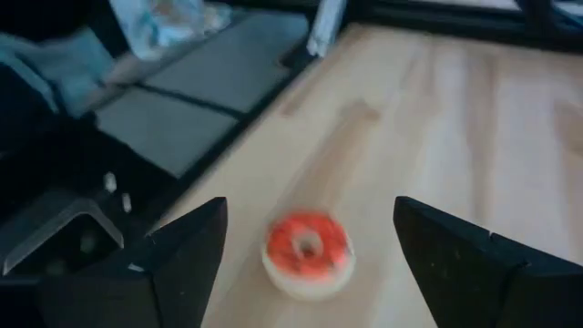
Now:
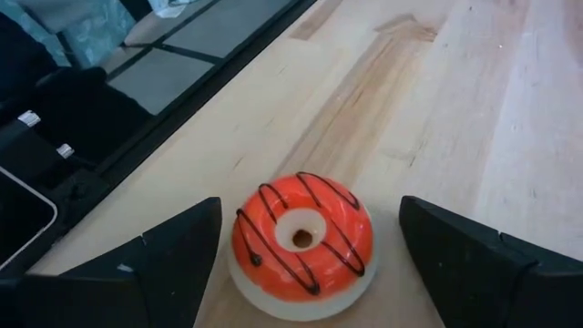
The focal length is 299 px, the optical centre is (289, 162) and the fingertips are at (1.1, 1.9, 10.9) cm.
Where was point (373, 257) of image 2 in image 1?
[348, 265]
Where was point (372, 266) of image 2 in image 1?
[347, 270]
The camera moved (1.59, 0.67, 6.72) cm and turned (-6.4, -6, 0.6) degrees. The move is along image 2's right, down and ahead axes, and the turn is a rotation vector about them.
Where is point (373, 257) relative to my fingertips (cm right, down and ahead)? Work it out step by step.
In image 1: (348, 265)
Lens distortion: small
With the camera's turn undone = (348, 265) rotated by (6.4, 6, -0.6) degrees = (380, 230)
Shift in y = 230 - 257 = -27 px
Pixels from centre = 230 - 162 = 68 px
Depth = (focal length * move down - pixels from centre * move ahead) / shift = (299 * 0.67 - 68 * 6.72) / (-27) = (200.33 - 456.96) / (-27) = -256.63 / (-27) = 9.5 cm
Right of the camera = (x - centre x) * depth / focal length = (373 - 289) * 9.5 / 299 = 2.7 cm
Down from the camera = (y - centre y) * depth / focal length = (257 - 162) * 9.5 / 299 = 3.0 cm
From the fingertips = (right, down, depth) - fingertips = (2.7, 3.0, 9.5) - (1.1, 1.9, 10.9) = (1.6, 1.1, -1.4) cm
Is that point where the fingertips would close? yes
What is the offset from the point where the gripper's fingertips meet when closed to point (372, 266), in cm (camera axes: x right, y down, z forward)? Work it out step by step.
In image 1: (347, 270)
Lens distortion: small
With the camera's turn undone = (347, 270) rotated by (6.4, 6, -0.6) degrees = (379, 235)
Shift in y = 235 - 266 = -31 px
Pixels from centre = 235 - 162 = 73 px
Depth = (focal length * move down - pixels from centre * move ahead) / shift = (299 * 0.67 - 73 * 6.72) / (-31) = (200.33 - 490.56) / (-31) = -290.23 / (-31) = 9.4 cm
Right of the camera = (x - centre x) * depth / focal length = (372 - 289) * 9.4 / 299 = 2.6 cm
Down from the camera = (y - centre y) * depth / focal length = (266 - 162) * 9.4 / 299 = 3.3 cm
From the fingertips = (right, down, depth) - fingertips = (2.6, 3.3, 9.4) - (1.1, 1.9, 10.9) = (1.5, 1.4, -1.5) cm
Is that point where the fingertips would close? yes
